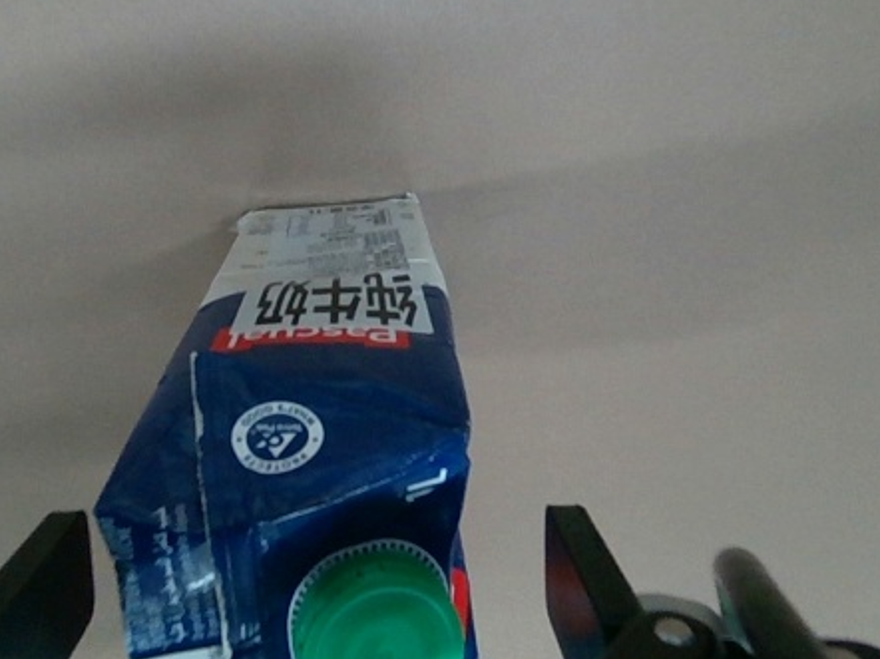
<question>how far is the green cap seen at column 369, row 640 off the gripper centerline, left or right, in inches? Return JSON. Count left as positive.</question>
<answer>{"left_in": -0.4}</answer>
